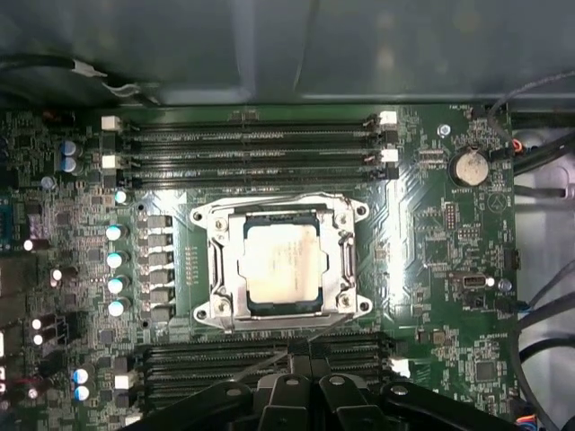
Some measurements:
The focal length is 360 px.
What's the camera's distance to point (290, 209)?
About 20.4 centimetres.
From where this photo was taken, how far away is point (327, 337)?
20.8 centimetres from the camera.
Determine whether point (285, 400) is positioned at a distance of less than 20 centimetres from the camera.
yes
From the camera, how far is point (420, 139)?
Close to 21.4 centimetres.
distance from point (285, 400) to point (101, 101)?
Approximately 18.3 centimetres.
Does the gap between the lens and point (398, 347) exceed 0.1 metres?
yes
